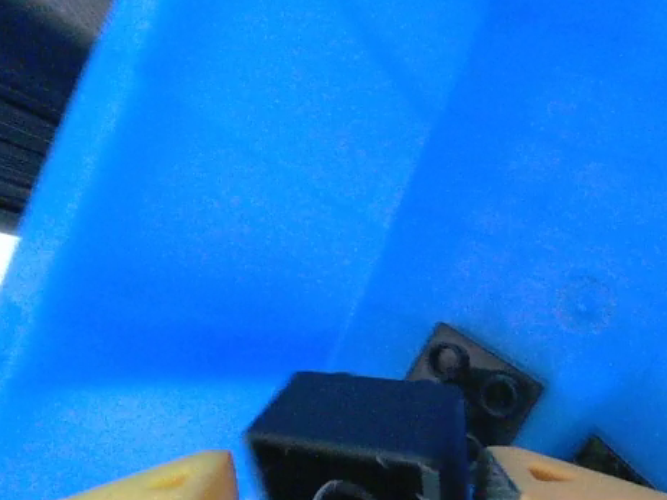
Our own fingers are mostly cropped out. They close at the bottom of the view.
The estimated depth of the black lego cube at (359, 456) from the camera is 8.3 cm.
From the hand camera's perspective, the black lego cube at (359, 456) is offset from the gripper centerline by 1.1 cm up.
